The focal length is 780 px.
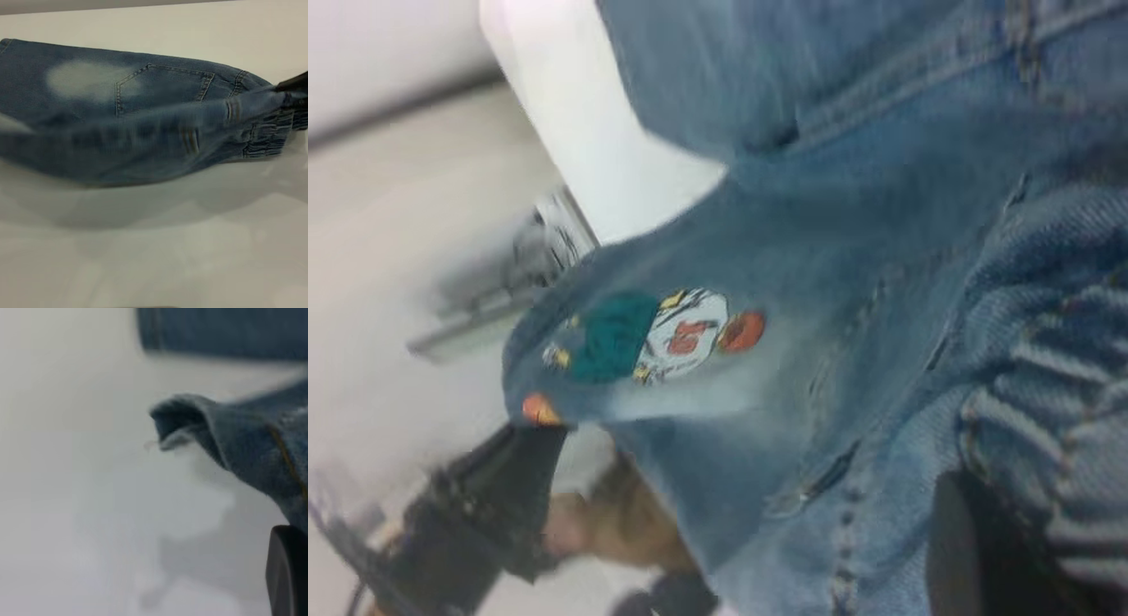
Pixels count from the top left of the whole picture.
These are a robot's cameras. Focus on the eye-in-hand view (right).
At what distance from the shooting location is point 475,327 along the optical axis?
1.37 meters

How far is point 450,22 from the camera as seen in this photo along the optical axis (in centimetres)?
92.4

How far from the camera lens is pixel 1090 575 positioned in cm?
10.8

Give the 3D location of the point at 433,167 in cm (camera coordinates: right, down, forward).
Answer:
(-36.4, -19.4, 103.1)

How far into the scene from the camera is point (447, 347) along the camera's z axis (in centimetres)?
136.8

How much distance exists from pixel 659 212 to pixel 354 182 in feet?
1.74

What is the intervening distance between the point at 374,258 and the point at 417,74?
273mm

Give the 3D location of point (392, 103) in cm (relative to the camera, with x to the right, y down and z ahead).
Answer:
(-41.0, -27.2, 101.1)

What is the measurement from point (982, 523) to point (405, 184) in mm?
1033

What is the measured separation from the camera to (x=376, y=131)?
1.02 metres

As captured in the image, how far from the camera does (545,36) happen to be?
0.74 meters

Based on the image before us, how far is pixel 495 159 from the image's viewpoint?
1.07 metres

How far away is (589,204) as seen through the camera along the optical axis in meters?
0.94

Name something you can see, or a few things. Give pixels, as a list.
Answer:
- printed leg (653, 342)

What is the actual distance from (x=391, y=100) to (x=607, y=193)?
37.4cm
